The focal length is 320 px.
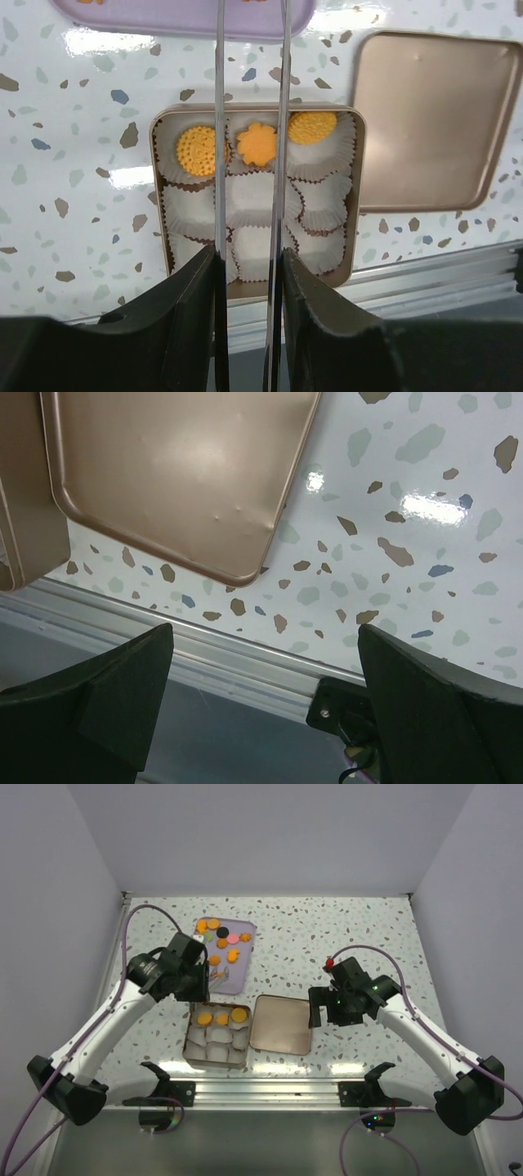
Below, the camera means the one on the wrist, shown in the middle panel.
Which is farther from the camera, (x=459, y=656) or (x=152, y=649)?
(x=459, y=656)

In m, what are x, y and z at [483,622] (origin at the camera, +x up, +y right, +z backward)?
(-0.022, 0.162, -0.239)

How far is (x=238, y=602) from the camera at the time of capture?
289 millimetres

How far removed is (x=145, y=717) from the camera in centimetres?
11.5

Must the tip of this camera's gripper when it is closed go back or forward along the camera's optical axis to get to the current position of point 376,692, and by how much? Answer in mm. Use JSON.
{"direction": "back", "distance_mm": 26}

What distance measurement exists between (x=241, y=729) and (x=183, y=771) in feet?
0.559

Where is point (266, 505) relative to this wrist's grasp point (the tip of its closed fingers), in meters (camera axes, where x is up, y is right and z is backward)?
(0.081, 0.000, -0.084)

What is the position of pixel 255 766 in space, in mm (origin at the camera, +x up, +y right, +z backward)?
(-227, -17, -417)

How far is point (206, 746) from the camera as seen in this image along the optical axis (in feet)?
1.384

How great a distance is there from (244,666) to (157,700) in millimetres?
205

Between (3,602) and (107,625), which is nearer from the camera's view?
(107,625)

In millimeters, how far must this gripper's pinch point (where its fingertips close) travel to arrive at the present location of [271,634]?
151

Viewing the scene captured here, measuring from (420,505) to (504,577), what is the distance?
78 mm

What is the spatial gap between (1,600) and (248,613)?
312 mm

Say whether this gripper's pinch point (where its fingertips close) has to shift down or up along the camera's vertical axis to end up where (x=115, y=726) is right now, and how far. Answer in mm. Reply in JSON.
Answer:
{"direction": "down", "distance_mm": 21}

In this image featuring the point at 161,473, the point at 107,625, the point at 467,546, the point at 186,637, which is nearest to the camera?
the point at 467,546

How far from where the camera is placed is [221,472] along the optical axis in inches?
9.00

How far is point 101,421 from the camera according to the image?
232 mm

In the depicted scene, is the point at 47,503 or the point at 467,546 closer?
the point at 467,546

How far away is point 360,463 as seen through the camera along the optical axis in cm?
20.4

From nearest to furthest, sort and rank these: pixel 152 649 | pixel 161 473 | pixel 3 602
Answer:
pixel 152 649, pixel 161 473, pixel 3 602

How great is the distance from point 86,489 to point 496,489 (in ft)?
0.986

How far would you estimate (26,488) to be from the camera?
240 millimetres

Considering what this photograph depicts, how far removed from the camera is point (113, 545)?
0.292m

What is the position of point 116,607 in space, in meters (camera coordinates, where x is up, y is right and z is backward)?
(-0.016, -0.158, -0.334)

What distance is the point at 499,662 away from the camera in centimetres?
25.3

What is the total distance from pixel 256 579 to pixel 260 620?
0.043 m
